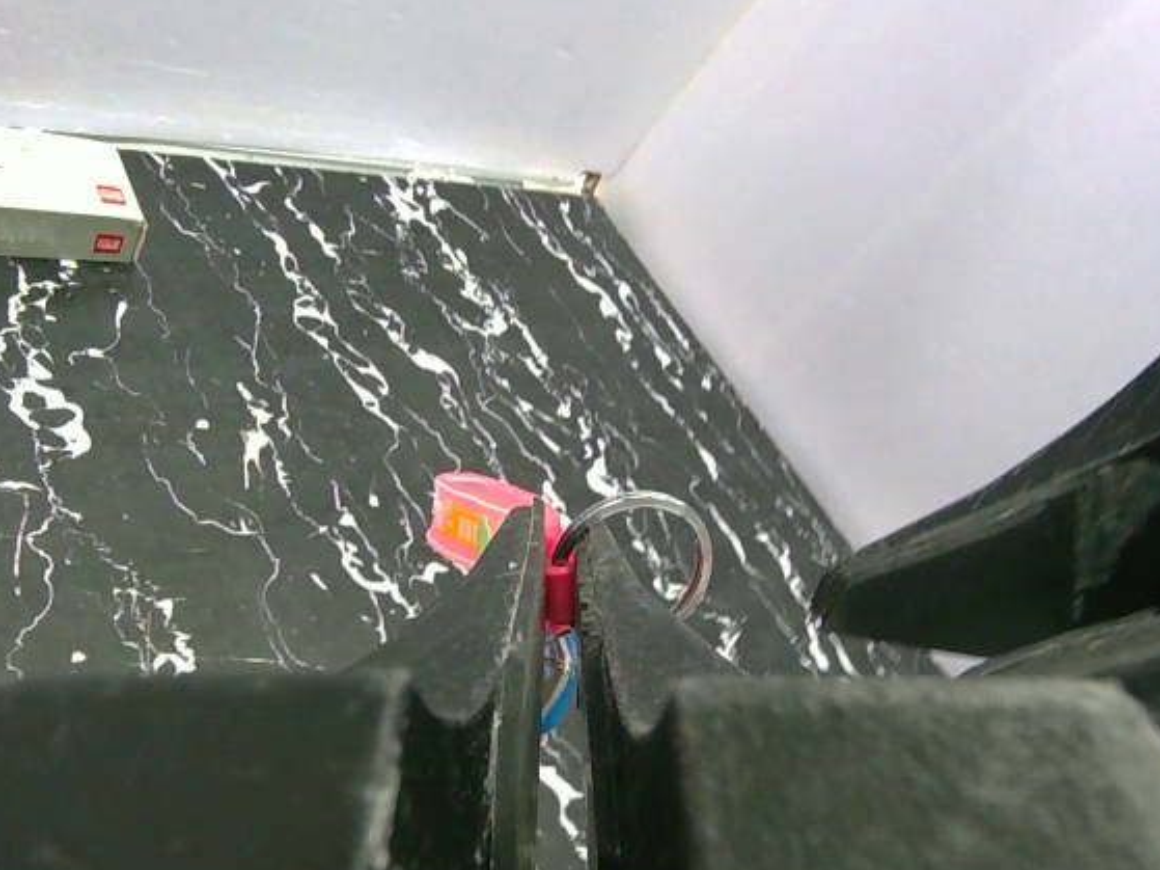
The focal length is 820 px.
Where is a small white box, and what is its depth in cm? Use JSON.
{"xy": [7, 192], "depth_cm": 36.3}
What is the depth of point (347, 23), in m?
0.53
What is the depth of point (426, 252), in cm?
58.5
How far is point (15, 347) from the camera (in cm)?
35.7
